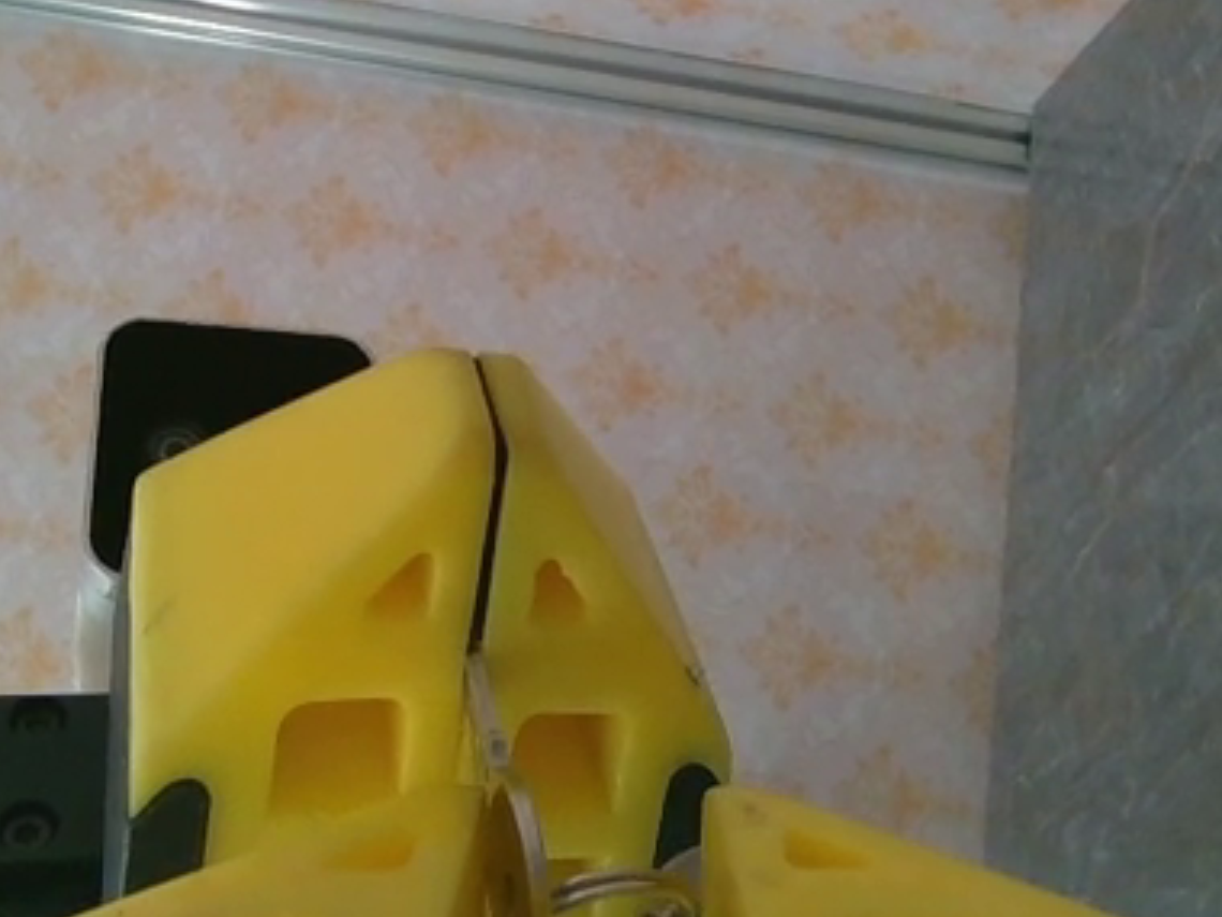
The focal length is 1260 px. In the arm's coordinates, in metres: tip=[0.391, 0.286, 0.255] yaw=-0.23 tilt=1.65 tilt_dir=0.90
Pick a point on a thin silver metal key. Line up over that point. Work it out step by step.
Thin silver metal key: at (516, 847)
Going straight down, the gripper lands at: (603, 845)
Error right in the picture ≈ 0.000 m
Error up in the picture ≈ -0.003 m
Picture right, in the arm's axes = (cos(yaw), sin(yaw)) = (cos(-0.23), sin(-0.23)) = (0.974, -0.228)
Picture up, in the arm's axes = (-sin(yaw), cos(yaw)) = (0.228, 0.974)
Move = error right × picture right + error up × picture up = 0.000 × (0.974, -0.228) + (-0.003) × (0.228, 0.974) = (-0.001, -0.003) m
Goal = tip + move = (0.391, 0.286) + (-0.001, -0.003) = (0.390, 0.283) m
Distance to move = √((-0.001)² + (-0.003)²) = 0.003 m
Lined up before the move (within 0.02 m)? 0.003 < 0.02, so yes
